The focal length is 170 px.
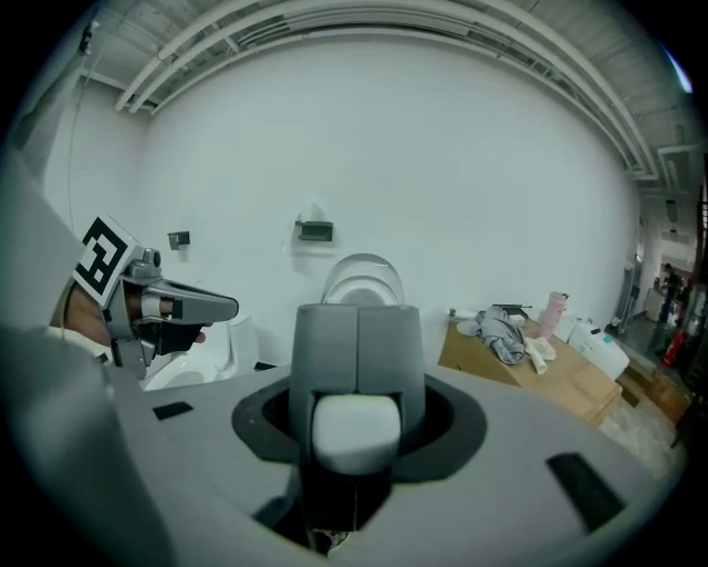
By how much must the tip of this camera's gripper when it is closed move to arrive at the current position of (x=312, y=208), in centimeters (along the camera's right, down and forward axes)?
(-22.2, -39.9, 67.7)

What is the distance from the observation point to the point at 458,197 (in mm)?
760

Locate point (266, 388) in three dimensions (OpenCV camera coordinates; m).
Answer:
(-0.044, 0.053, 0.065)

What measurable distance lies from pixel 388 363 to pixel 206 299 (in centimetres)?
18.7

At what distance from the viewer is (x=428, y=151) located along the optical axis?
715 millimetres

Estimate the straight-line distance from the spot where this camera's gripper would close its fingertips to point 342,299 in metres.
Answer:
0.554

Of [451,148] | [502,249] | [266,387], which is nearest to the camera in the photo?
[266,387]

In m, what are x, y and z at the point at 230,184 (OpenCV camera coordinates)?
(-0.806, -0.591, 0.819)

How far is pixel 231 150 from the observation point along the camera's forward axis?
75.8cm

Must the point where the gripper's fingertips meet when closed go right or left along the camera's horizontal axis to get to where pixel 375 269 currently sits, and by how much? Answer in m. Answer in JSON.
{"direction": "right", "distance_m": 0.081}

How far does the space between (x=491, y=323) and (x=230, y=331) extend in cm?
123.9

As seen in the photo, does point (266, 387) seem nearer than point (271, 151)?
Yes

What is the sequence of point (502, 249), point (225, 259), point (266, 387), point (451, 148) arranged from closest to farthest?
point (266, 387) → point (451, 148) → point (502, 249) → point (225, 259)

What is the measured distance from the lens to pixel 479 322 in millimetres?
709

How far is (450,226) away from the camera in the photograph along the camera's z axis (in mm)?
801

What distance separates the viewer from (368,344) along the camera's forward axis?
72 millimetres

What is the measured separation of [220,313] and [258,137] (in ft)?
3.776

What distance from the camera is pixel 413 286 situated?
89.7 centimetres

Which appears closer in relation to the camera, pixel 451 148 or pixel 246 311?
pixel 451 148

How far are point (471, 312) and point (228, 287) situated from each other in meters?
1.559

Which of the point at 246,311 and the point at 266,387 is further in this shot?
the point at 246,311

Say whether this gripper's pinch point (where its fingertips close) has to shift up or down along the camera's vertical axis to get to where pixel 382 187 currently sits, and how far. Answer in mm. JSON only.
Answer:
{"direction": "up", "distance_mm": 514}

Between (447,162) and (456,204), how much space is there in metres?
0.234

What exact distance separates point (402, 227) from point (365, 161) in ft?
1.302

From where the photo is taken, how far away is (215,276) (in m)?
0.985

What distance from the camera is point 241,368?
0.731 metres

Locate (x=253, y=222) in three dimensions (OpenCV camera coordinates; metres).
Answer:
(-0.623, -0.334, 0.873)
